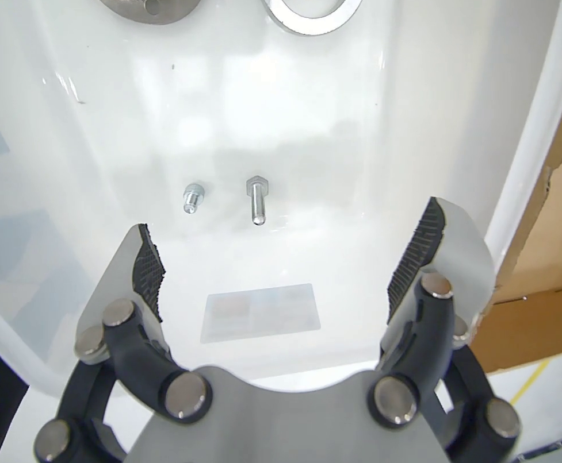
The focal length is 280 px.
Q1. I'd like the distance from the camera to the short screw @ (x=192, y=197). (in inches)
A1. 6.7 in

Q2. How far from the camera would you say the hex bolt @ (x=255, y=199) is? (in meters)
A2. 0.165 m

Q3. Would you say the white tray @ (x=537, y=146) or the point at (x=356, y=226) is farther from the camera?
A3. The point at (x=356, y=226)

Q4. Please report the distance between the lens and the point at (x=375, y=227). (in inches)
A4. 8.5 in

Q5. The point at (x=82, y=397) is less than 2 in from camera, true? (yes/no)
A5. No

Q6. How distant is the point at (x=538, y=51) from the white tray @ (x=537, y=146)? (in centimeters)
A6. 12.5 cm

